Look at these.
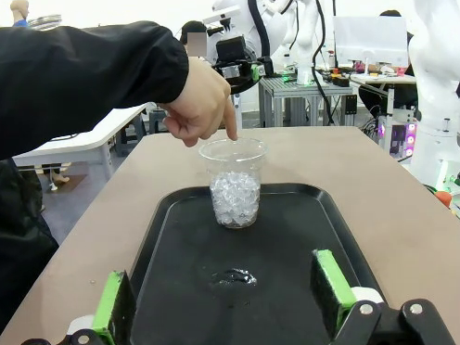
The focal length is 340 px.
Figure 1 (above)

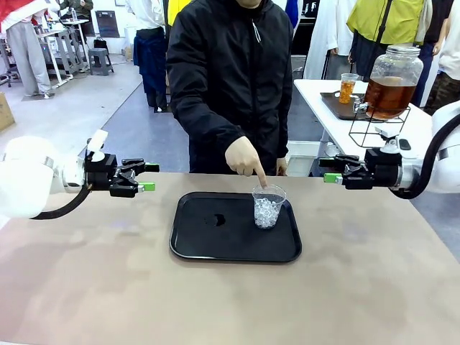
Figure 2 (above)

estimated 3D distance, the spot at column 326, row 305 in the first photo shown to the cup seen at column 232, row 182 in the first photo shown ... 0.304 m
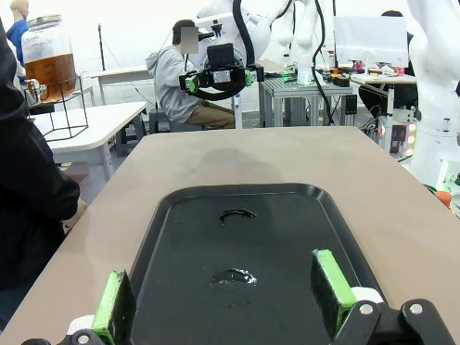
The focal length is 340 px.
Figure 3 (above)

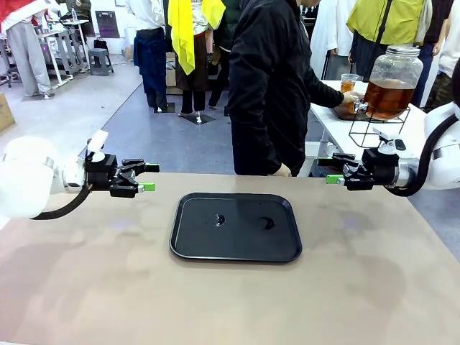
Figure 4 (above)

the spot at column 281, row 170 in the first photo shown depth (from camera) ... 0.639 m
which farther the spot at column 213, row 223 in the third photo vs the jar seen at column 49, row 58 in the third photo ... the jar seen at column 49, row 58 in the third photo
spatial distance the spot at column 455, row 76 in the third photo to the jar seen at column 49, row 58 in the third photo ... 1.047 m
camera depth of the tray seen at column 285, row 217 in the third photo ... 0.478 m
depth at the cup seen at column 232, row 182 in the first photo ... 0.417 m
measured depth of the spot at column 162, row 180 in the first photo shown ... 0.618 m
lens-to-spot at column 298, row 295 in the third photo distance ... 0.332 m
